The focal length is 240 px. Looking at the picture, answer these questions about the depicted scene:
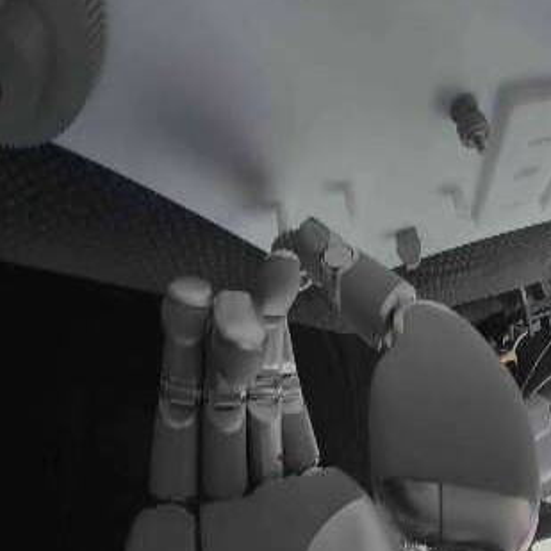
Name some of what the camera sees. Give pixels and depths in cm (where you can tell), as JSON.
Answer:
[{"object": "short peg", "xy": [471, 120], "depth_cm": 7.2}, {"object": "round toothed disc", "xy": [16, 40]}]

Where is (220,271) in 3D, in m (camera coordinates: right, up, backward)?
(-0.052, 0.003, -0.227)

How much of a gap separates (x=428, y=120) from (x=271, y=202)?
0.295 ft

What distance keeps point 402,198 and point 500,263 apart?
27.0 cm

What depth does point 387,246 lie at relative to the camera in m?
0.20

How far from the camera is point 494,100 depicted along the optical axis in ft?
0.23

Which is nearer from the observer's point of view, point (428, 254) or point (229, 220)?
point (229, 220)

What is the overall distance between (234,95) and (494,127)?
117 millimetres

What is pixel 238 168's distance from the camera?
117mm

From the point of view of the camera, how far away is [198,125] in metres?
0.09

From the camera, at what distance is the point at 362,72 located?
7.5cm

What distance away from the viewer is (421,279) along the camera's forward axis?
0.30 meters

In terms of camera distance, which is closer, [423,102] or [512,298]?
[423,102]

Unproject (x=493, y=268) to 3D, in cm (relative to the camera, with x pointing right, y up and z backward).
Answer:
(32.8, 2.5, -27.3)

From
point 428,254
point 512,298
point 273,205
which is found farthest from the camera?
point 512,298

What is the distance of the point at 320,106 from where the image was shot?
0.292ft

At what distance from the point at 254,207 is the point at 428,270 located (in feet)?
0.81

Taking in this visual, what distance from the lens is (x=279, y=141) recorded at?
0.10 m
